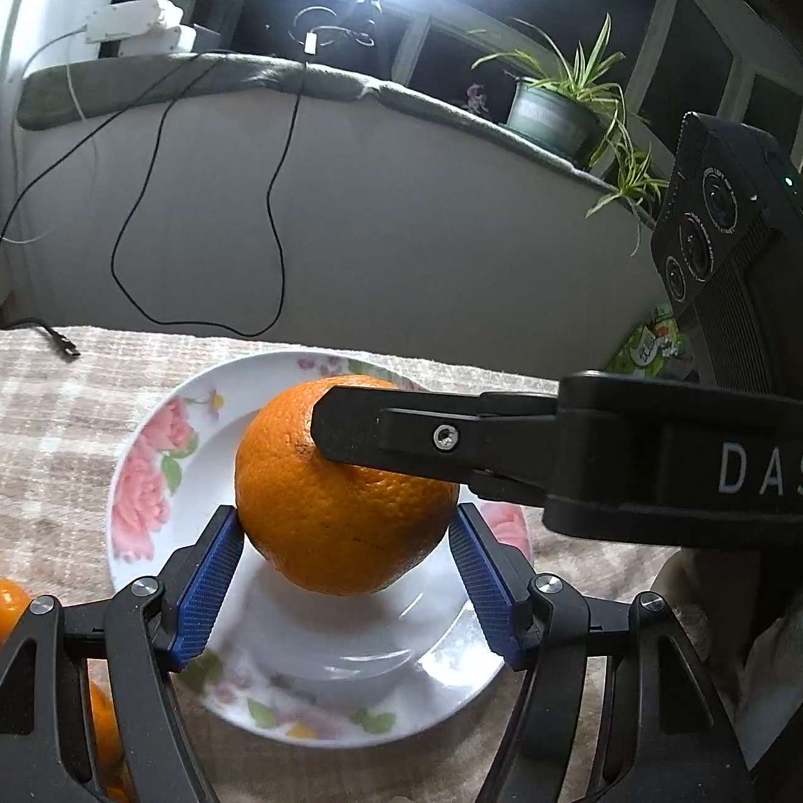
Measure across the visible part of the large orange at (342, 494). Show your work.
Actual size ≈ 6.6 cm
Edges: (280, 394), (395, 580)
Size in the image = sqrt((395 - 280)^2 + (580 - 394)^2) = 219 px
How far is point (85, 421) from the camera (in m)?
0.17
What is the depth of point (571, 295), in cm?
59.7
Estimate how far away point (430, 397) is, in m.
0.08
